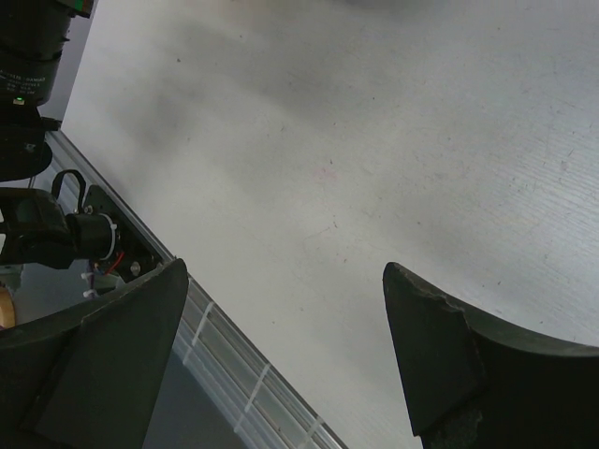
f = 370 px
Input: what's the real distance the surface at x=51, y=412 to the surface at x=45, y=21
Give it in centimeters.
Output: Estimated: 29.5 centimeters.
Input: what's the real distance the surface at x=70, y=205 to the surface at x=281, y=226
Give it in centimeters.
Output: Estimated: 44.9 centimeters.
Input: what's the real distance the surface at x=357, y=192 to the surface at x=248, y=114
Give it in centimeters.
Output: Estimated: 15.7 centimeters.
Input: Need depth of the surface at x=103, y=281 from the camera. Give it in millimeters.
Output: Estimated at 547 millimeters.
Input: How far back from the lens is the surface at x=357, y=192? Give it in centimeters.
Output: Around 32.0 centimeters.
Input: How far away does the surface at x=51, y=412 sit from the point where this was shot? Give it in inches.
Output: The surface at x=51, y=412 sits about 2.7 inches away.
